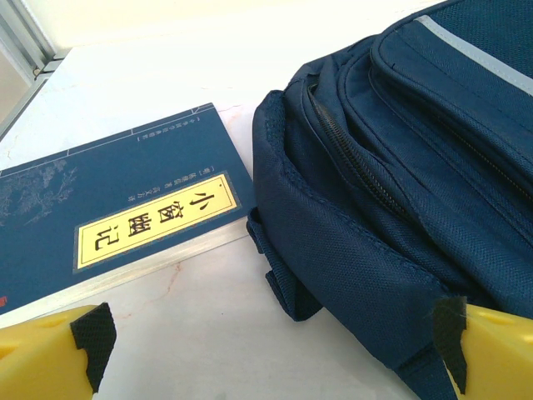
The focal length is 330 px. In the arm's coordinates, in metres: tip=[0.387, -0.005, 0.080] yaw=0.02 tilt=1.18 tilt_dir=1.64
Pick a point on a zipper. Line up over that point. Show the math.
Zipper: pixel (334, 131)
Where the gripper would land: (289, 374)
Gap right in the picture ≈ 0.029 m
Gap up in the picture ≈ 0.087 m
Picture right, in the arm's axes = (cos(yaw), sin(yaw)) = (cos(0.02), sin(0.02)) = (1.000, 0.020)
Picture up, in the arm's axes = (-sin(yaw), cos(yaw)) = (-0.020, 1.000)
Move = gap right * picture right + gap up * picture up = 0.029 * (1.000, 0.020) + 0.087 * (-0.020, 1.000) = (0.027, 0.088) m
Goal = tip + move = (0.387, -0.005) + (0.027, 0.088) = (0.414, 0.083) m
Length of the move = sqrt(0.027^2 + 0.088^2) = 0.092 m
Lined up already (within 0.02 m)? 0.092 >= 0.02, so no
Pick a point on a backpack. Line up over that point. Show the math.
Backpack: pixel (393, 149)
Where the gripper would land: (289, 374)
Gap right in the picture ≈ 0.059 m
Gap up in the picture ≈ 0.091 m
Picture right, in the arm's axes = (cos(yaw), sin(yaw)) = (cos(0.02), sin(0.02)) = (1.000, 0.020)
Picture up, in the arm's axes = (-sin(yaw), cos(yaw)) = (-0.020, 1.000)
Move = gap right * picture right + gap up * picture up = 0.059 * (1.000, 0.020) + 0.091 * (-0.020, 1.000) = (0.057, 0.092) m
Goal = tip + move = (0.387, -0.005) + (0.057, 0.092) = (0.444, 0.087) m
Length of the move = sqrt(0.057^2 + 0.092^2) = 0.108 m
Lined up already (within 0.02 m)? 0.108 >= 0.02, so no
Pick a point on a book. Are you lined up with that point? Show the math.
Book: pixel (106, 212)
Where the gripper would land: (289, 374)
Gap right in the picture ≈ -0.113 m
Gap up in the picture ≈ 0.095 m
Picture right, in the arm's axes = (cos(yaw), sin(yaw)) = (cos(0.02), sin(0.02)) = (1.000, 0.020)
Picture up, in the arm's axes = (-sin(yaw), cos(yaw)) = (-0.020, 1.000)
Move = gap right * picture right + gap up * picture up = -0.113 * (1.000, 0.020) + 0.095 * (-0.020, 1.000) = (-0.115, 0.093) m
Goal = tip + move = (0.387, -0.005) + (-0.115, 0.093) = (0.272, 0.088) m
Length of the move = sqrt((-0.115)^2 + 0.093^2) = 0.148 m
Lined up (within 0.02 m)? 0.148 >= 0.02, so no
